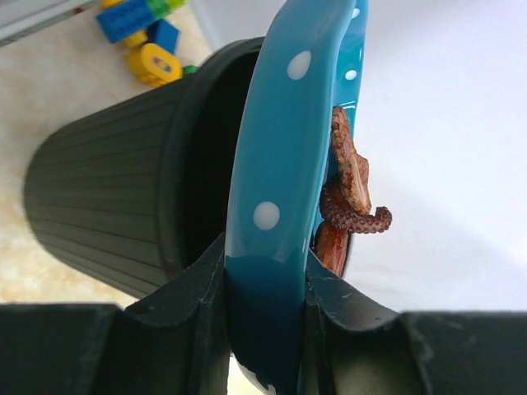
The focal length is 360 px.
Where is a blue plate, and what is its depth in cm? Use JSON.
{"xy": [306, 77], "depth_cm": 9.8}
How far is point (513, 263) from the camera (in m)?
0.619
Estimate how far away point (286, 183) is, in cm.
9.6
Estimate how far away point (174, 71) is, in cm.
49.2
